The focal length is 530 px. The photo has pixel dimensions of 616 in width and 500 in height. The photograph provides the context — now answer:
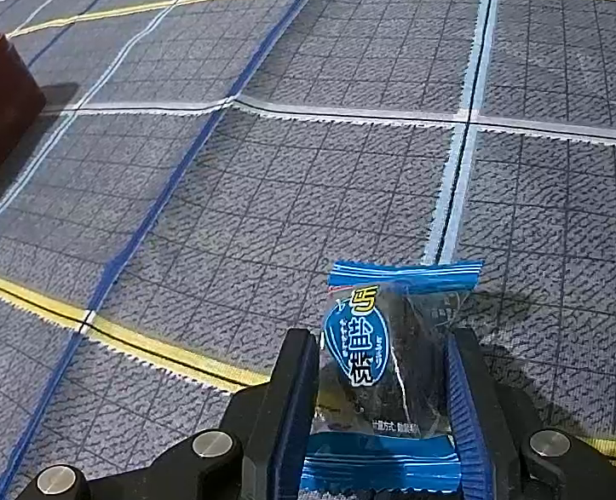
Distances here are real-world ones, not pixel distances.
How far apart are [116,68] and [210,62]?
2.76 inches

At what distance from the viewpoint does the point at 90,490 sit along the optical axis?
74 mm

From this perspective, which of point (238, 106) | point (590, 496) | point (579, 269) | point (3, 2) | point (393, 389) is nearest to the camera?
point (590, 496)

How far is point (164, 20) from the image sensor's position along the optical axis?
30.2 cm

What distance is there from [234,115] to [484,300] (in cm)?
13.2

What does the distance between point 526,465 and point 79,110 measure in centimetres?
27.1

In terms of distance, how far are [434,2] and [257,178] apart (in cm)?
13.3

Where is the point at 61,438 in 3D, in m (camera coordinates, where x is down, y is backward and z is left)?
(0.059, -0.144, 0.078)

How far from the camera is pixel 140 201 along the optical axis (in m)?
0.198

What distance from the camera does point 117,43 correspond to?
0.995 ft

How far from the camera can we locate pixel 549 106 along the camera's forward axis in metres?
0.171

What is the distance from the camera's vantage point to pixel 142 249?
182mm

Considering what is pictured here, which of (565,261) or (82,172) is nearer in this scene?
(565,261)

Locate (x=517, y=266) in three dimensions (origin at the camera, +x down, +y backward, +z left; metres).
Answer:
(0.005, -0.138, -0.058)

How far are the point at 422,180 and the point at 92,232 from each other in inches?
5.00

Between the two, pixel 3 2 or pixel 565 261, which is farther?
pixel 3 2

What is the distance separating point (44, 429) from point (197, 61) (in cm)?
18.9

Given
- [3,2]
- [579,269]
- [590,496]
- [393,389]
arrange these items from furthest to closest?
[3,2] → [579,269] → [393,389] → [590,496]

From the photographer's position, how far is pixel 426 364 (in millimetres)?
111

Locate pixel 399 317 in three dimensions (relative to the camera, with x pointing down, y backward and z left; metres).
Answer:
(0.014, -0.111, -0.019)

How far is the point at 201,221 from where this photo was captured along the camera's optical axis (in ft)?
0.598

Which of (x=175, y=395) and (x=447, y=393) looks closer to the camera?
(x=447, y=393)

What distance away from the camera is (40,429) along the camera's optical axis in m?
0.148
